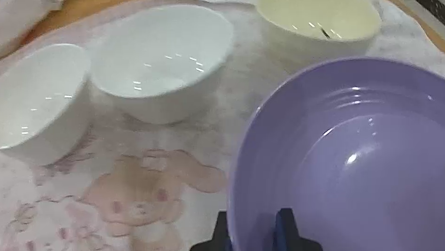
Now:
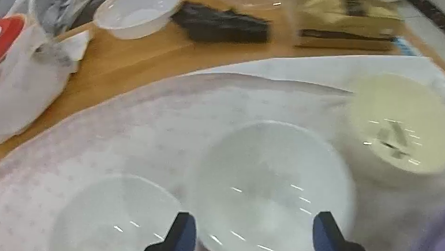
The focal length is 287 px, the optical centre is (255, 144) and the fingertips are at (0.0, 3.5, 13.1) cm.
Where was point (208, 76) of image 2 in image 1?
[159, 0]
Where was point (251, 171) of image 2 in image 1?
[161, 49]
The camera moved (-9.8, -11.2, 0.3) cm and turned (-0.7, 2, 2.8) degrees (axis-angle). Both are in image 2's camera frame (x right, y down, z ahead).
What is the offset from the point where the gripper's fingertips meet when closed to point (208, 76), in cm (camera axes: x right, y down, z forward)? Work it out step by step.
In image 1: (159, 0)
Lens distortion: too large to triangulate
Estimated depth ≈ 32.9 cm
Right of the camera ≈ -5.4 cm
Down from the camera ≈ -8.0 cm
From the fingertips = (right, down, depth) − fingertips = (-5.4, -8.0, 32.9) − (0.0, 3.5, 13.1) = (-5.4, -11.5, 19.8) cm
Between the fingers? no
